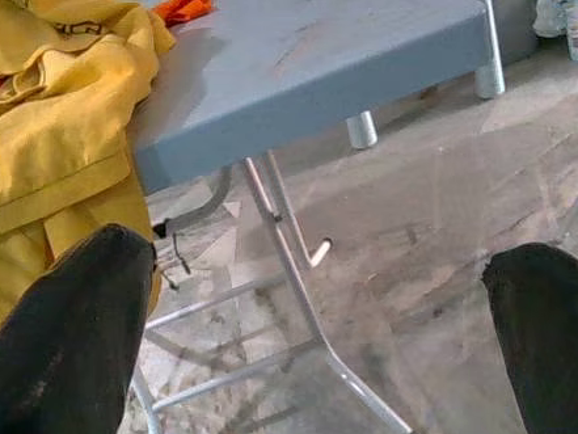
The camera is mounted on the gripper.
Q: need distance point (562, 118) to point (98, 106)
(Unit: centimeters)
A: Approximately 130.7 cm.
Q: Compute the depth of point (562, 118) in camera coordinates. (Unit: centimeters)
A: Approximately 136.1 cm.
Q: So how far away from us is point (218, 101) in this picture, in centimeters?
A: Approximately 40.3 cm.
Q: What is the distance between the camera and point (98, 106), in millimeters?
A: Approximately 368 mm.
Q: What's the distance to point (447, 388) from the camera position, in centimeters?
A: Approximately 92.0 cm.
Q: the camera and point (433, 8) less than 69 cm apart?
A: Yes.
